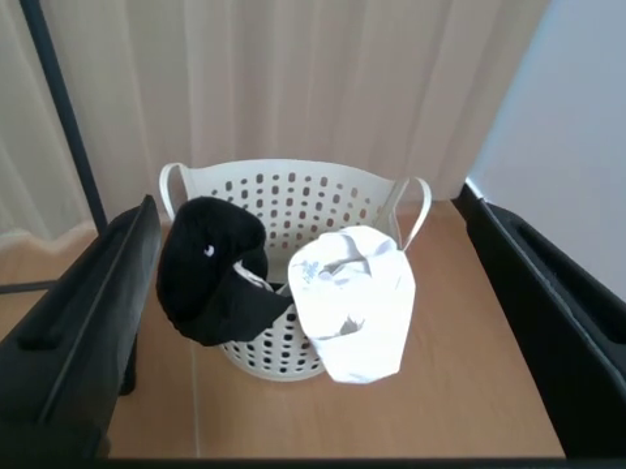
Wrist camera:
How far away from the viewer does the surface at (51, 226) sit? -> 103 cm.
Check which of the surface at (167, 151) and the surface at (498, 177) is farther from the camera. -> The surface at (498, 177).
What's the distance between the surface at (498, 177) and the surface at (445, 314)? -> 41 cm.
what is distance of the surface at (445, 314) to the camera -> 107 cm.
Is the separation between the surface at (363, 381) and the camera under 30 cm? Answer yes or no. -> No.
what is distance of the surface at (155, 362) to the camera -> 87 cm.
